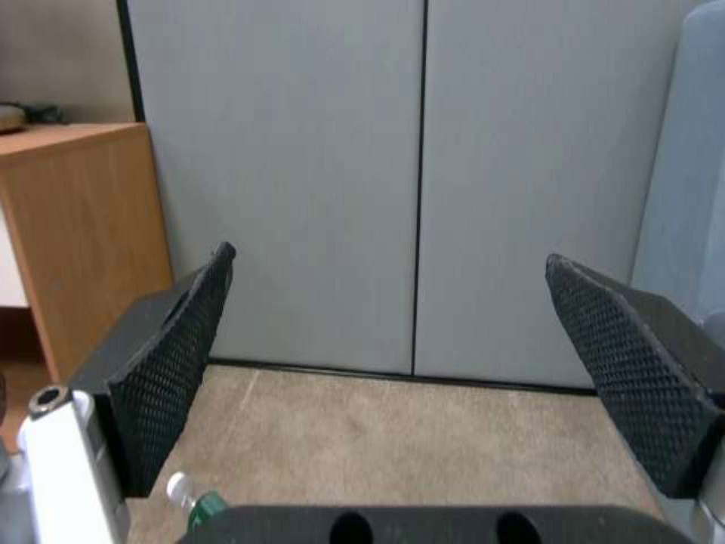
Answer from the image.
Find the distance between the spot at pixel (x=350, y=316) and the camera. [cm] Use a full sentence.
The distance from the camera to the spot at pixel (x=350, y=316) comes out to 78.2cm.
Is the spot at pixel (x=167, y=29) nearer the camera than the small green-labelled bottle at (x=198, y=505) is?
Nope.
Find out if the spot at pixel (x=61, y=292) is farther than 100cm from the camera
Nope.
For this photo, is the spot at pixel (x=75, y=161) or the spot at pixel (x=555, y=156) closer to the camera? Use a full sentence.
Between the spot at pixel (x=75, y=161) and the spot at pixel (x=555, y=156), the one closer to the camera is the spot at pixel (x=75, y=161).
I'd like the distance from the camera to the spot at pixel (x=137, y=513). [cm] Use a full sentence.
The z-distance from the camera to the spot at pixel (x=137, y=513) is 57.6cm.
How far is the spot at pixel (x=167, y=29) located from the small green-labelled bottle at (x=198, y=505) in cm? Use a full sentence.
The actual distance between the spot at pixel (x=167, y=29) and the small green-labelled bottle at (x=198, y=505) is close to 60.6cm.
